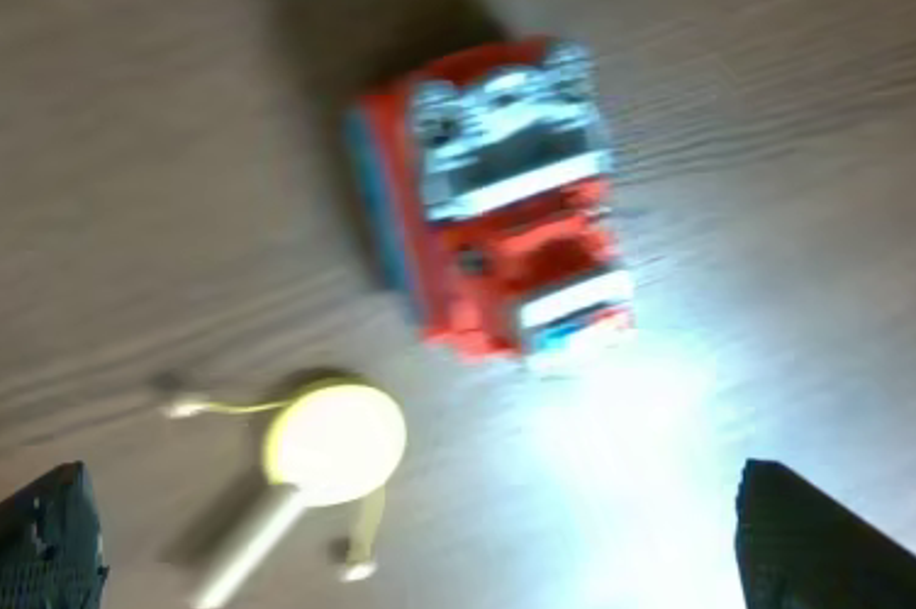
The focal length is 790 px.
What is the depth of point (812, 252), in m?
0.35
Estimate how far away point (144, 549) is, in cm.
29.8
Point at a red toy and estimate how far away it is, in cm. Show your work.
Pixel: (478, 137)
Opposite edges: (459, 54), (529, 363)
Size in pixels = √((529 − 459)² + (363 − 54)²) = 317 px
Real size ≈ 9.4 cm
Depth = focal length × real size ÷ size in pixels = 790 × 9.4 ÷ 317 = 23.4 cm
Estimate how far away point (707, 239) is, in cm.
33.2
